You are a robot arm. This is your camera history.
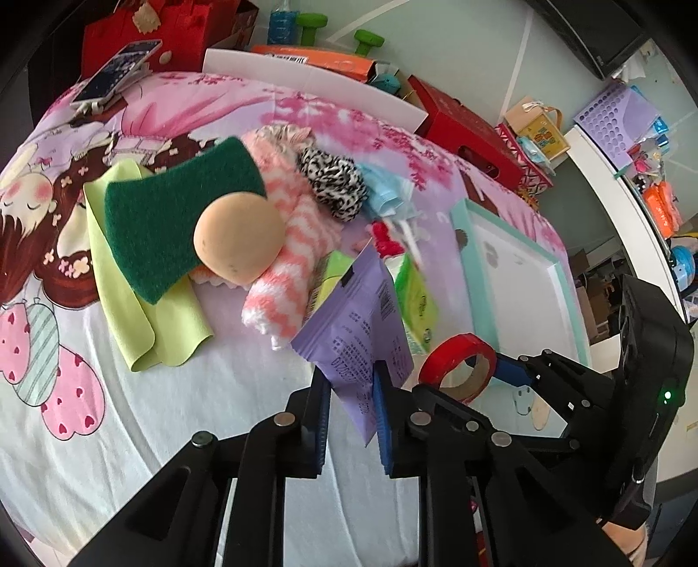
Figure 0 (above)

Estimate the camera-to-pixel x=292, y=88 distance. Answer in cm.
Approx. 32.8 centimetres.
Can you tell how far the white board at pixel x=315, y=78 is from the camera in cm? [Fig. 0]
Approx. 32.4 centimetres.
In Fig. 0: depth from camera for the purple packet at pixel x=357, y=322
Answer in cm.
Approx. 10.5 centimetres.
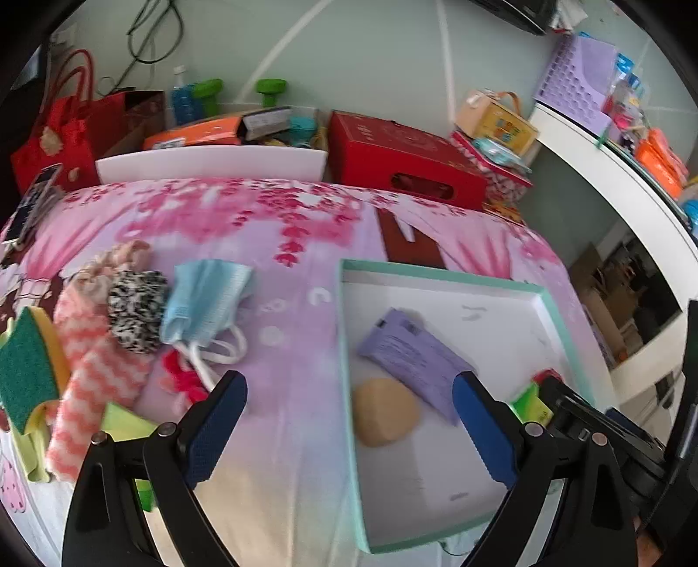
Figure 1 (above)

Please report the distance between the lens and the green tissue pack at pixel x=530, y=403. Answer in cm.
Approx. 19.0 centimetres.
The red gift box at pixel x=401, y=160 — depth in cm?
Approx. 44.2 centimetres.
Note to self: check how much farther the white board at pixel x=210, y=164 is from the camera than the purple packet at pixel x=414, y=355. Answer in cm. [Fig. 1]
Approx. 12.4 centimetres.
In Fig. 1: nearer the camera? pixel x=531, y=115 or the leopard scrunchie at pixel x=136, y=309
The leopard scrunchie at pixel x=136, y=309.
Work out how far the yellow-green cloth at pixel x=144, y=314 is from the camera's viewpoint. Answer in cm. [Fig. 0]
Approx. 13.3 centimetres.
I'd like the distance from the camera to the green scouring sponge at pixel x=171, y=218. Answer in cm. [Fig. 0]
Approx. 11.7 centimetres.
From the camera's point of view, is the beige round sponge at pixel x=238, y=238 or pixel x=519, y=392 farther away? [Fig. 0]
Pixel x=519, y=392.
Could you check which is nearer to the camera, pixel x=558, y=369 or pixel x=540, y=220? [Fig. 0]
Pixel x=558, y=369.
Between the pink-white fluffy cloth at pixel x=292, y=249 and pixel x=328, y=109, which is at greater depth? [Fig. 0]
Pixel x=328, y=109.
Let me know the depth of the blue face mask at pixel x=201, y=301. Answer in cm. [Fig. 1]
Approx. 17.7 centimetres.
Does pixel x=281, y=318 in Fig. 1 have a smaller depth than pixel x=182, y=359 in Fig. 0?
No.
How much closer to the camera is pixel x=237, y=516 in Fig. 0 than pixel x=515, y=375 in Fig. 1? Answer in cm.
20.0 centimetres.
